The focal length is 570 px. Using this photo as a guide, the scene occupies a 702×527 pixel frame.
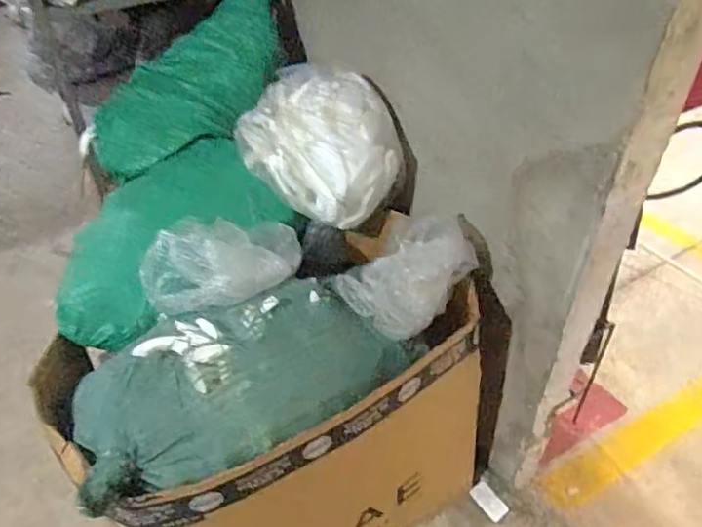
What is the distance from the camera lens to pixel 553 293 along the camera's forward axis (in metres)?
1.149

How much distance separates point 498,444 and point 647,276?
49.24 inches

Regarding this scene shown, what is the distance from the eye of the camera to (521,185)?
3.679 ft

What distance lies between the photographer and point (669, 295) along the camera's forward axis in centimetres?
230.5

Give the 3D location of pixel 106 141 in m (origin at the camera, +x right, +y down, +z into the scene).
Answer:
(-0.665, -0.330, 1.529)

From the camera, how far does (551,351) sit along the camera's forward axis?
3.937 ft

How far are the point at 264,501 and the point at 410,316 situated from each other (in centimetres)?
70.2

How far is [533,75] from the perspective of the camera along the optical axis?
1.125m

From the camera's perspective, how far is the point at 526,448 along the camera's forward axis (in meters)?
1.404

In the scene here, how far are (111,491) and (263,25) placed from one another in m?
1.251

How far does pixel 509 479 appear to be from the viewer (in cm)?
147.2

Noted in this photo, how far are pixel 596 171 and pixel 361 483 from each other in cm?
100.3

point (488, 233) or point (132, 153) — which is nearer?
point (488, 233)

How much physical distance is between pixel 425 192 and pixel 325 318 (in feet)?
1.572

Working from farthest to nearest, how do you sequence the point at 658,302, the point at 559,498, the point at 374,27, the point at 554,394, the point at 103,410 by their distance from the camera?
the point at 658,302 > the point at 559,498 > the point at 374,27 > the point at 554,394 > the point at 103,410

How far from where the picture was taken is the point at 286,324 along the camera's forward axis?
3.570 feet

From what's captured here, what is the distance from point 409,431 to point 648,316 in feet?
4.298

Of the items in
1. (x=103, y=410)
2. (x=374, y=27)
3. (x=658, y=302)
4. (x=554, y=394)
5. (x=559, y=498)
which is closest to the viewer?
(x=103, y=410)

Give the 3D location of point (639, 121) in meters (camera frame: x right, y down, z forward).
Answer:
(0.424, -0.209, 0.860)

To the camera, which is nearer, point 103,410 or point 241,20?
point 103,410

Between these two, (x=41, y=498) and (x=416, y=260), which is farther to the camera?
(x=41, y=498)

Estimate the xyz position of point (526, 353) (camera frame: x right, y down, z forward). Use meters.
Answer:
(0.389, 0.201, 1.290)

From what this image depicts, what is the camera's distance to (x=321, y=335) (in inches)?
43.04
